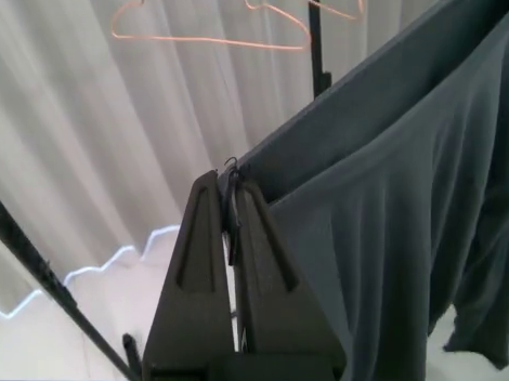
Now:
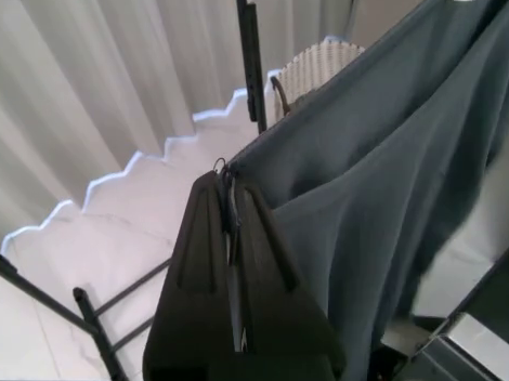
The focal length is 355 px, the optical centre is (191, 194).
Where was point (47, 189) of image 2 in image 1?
[112, 233]
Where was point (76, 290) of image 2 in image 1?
[125, 336]
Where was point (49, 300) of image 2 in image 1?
[100, 339]
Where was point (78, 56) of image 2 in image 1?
[158, 115]
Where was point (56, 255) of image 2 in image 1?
[112, 299]
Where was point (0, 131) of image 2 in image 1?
[81, 175]
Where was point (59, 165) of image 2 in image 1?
[127, 211]
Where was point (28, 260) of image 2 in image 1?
[86, 299]
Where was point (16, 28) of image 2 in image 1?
[110, 89]
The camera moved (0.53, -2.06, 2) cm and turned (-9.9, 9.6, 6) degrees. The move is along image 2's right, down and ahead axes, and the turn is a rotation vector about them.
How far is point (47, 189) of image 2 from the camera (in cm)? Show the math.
Same point in image 1: (112, 233)
Lens distortion: small
Corrected for the turn = (112, 233) rotated by (9.9, -9.6, -6) degrees = (49, 184)
Parallax in y = 184 - 189 = -5 px, too small to triangulate
Estimated depth ≈ 143.5 cm
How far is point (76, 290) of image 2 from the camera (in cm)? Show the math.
Same point in image 1: (125, 336)
Lens distortion: small
Corrected for the turn = (125, 336) rotated by (9.9, -9.6, -6) degrees = (79, 282)
Parallax in y = 282 - 290 = -8 px, too small to triangulate
Estimated depth ≈ 122.2 cm
